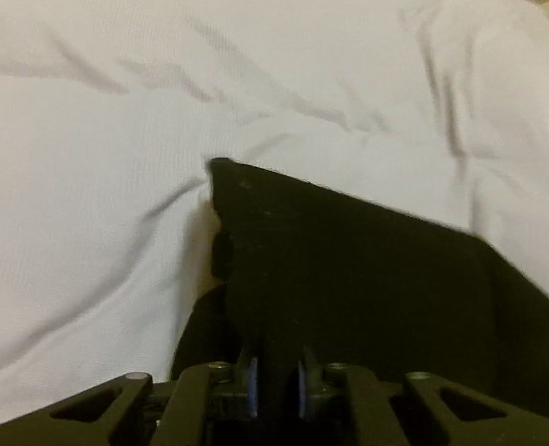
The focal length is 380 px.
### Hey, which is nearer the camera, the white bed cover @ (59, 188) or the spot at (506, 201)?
Weighing the white bed cover @ (59, 188) against the spot at (506, 201) for camera distance, the nearer is the white bed cover @ (59, 188).

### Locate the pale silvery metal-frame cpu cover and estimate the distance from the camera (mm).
I can't spot any pale silvery metal-frame cpu cover.

